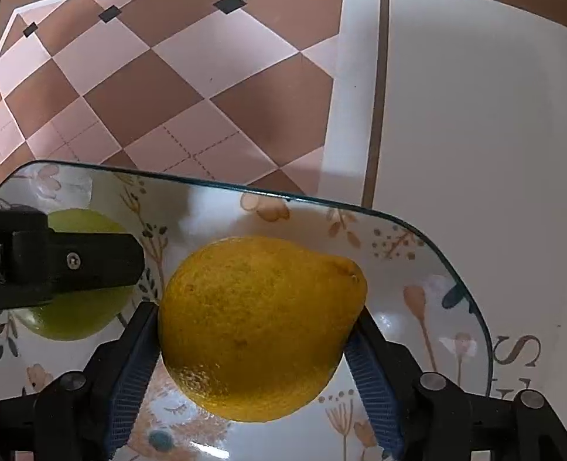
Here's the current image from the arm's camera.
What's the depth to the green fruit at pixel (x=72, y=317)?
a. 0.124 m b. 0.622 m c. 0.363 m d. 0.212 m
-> a. 0.124 m
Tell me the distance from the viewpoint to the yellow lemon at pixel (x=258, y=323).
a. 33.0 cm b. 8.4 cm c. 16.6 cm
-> b. 8.4 cm
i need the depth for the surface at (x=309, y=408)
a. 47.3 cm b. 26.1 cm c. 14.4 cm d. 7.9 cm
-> c. 14.4 cm
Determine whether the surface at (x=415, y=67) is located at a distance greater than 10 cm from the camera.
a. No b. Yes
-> b. Yes
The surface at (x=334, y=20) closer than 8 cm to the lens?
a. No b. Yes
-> a. No
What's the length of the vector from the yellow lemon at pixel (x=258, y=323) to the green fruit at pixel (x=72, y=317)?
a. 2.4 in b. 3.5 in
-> b. 3.5 in
